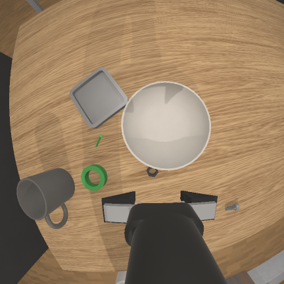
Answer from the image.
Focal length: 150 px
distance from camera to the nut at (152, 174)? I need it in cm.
I'd say 27.5 cm.
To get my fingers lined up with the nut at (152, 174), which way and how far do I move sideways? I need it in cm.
Best guess: 0.4 cm to the left.
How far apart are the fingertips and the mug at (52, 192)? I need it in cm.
Close to 17.4 cm.
